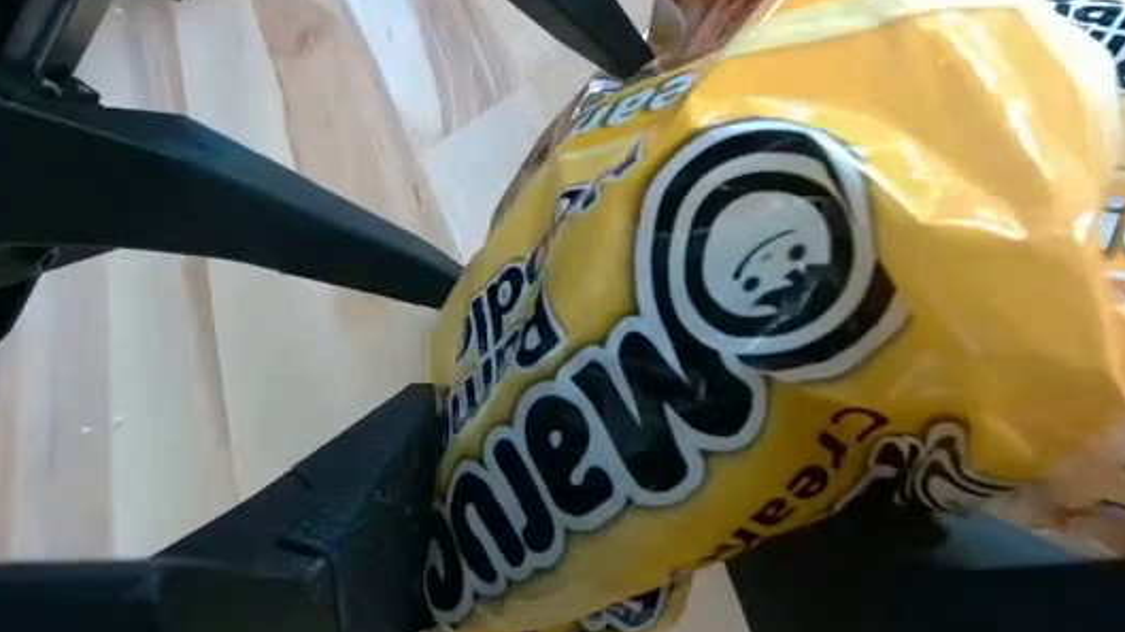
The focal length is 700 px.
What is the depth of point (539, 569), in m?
0.077
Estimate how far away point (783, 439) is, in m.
0.062
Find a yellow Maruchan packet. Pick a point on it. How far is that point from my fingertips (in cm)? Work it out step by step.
Where the fingertips would meet: at (582, 425), depth ≈ 10.9 cm
Yellow Maruchan packet: at (783, 318), depth ≈ 5.9 cm
Forward = object depth - fingertip depth = 5.9 - 10.9 = -5.0 cm
Right of the fingertips ≈ 1.2 cm
Down from the fingertips ≈ -1.8 cm
Distance = sqrt(forward^2 + right^2 + down^2) = sqrt((-5.0)^2 + 1.2^2 + (-1.8)^2) = 5.4 cm
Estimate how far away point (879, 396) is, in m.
0.058
